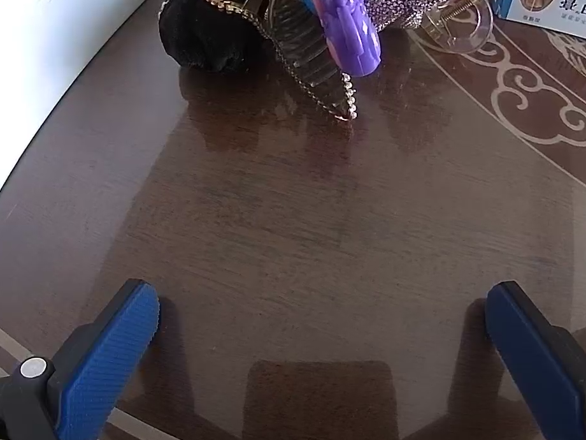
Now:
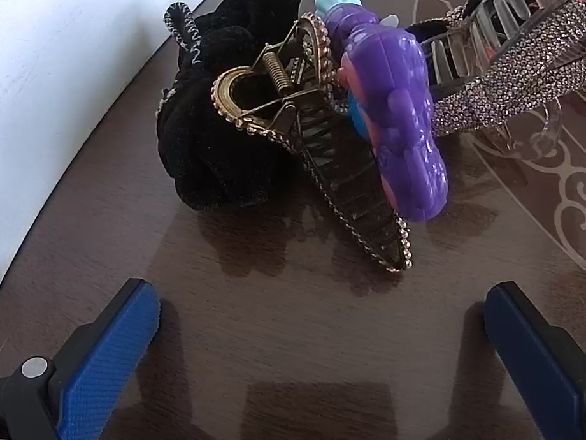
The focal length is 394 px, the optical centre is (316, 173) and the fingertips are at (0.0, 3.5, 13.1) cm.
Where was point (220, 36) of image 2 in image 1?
out of view
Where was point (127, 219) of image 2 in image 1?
[128, 101]
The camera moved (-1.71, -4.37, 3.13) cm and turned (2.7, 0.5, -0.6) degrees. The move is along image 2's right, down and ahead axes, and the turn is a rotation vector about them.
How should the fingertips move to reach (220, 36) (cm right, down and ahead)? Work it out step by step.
Same point in image 1: out of view, so can't triangulate
Depth ≈ 12.2 cm
Right of the camera ≈ -3.2 cm
Down from the camera ≈ -4.5 cm
Offset = (right, down, depth) − fingertips = (-3.2, -4.5, 12.2) − (0.0, 3.5, 13.1) = (-3.2, -8.0, -0.9) cm
Is that point where the fingertips would close? no
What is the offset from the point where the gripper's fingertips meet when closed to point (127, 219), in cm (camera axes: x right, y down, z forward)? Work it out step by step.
Same point in image 1: (128, 101)
Lens distortion: too large to triangulate
Depth ≈ 13.6 cm
Right of the camera ≈ -7.1 cm
Down from the camera ≈ 1.8 cm
Offset = (right, down, depth) − fingertips = (-7.1, 1.8, 13.6) − (0.0, 3.5, 13.1) = (-7.1, -1.7, 0.5) cm
Is that point where the fingertips would close? no
